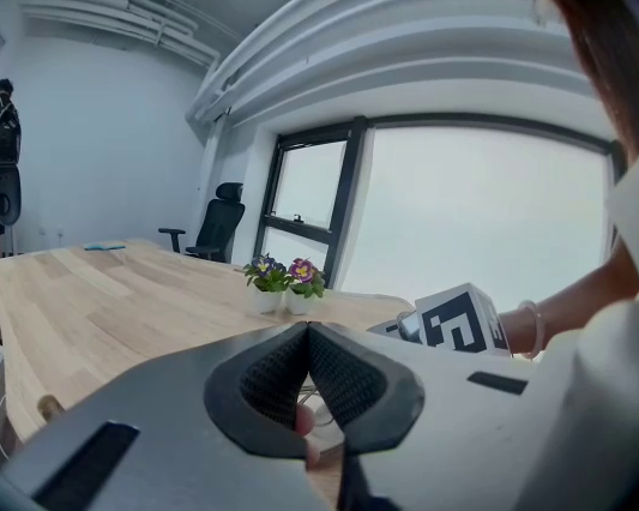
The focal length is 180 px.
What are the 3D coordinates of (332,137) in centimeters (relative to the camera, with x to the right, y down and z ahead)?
(11.8, -91.5, 123.7)

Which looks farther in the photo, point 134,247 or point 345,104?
point 345,104

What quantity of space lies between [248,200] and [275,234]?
0.417 metres

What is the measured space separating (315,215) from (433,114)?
1095 mm

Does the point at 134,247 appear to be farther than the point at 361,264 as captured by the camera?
No

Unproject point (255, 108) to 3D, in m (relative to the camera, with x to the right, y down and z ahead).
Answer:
(-0.618, -1.475, 1.405)

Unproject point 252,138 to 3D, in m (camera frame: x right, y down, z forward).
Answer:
(-0.626, -1.109, 1.433)

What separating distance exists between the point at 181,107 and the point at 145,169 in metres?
0.920

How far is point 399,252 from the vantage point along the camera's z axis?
109.2 cm

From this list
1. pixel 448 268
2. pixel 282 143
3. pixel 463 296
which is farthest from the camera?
pixel 282 143

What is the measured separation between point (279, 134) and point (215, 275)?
163.3 cm

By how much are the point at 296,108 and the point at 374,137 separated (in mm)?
618

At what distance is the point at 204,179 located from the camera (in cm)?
167.5

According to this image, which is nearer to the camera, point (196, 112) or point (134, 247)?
point (134, 247)

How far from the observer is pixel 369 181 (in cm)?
117.2

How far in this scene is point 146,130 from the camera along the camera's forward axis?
1243 mm

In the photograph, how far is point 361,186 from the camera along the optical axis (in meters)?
1.195

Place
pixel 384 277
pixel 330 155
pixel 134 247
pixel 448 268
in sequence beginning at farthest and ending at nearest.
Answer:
pixel 330 155, pixel 384 277, pixel 448 268, pixel 134 247

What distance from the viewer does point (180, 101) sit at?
1385 millimetres

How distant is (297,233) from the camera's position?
4.869 ft

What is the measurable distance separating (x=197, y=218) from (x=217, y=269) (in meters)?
1.585

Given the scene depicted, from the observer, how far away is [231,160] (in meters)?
1.671

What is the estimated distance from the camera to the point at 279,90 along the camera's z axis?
1128 mm
